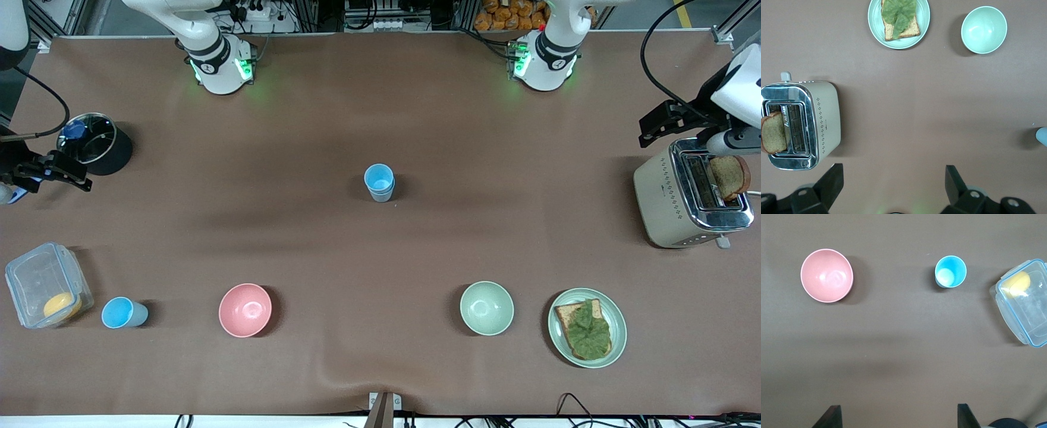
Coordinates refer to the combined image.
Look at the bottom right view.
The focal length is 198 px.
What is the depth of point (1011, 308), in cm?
48.3
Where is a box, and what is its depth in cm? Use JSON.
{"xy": [1034, 303], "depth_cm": 50.7}
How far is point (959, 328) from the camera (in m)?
0.57
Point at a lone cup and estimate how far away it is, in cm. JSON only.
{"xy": [950, 271], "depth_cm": 54.8}
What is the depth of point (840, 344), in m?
0.58
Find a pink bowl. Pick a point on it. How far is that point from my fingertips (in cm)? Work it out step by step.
Where the fingertips would meet: pixel (900, 407), depth ≈ 16.4 cm
Pink bowl: pixel (827, 275), depth ≈ 54.7 cm
Ahead = object depth − fingertip depth = 54.7 − 16.4 = 38.3 cm
Right of the fingertips ≈ -23.0 cm
Down from the fingertips ≈ -22.8 cm
Total distance = √(ahead² + right² + down²) = √(38.3² + (-23.0)² + (-22.8)²) = 50.2 cm
